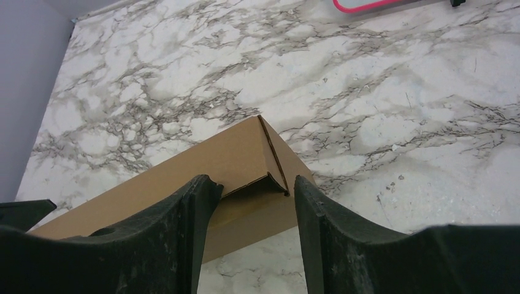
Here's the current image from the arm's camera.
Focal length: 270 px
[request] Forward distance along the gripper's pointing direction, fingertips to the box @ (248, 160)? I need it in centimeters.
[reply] 1.5
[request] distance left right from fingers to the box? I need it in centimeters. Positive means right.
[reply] -0.3
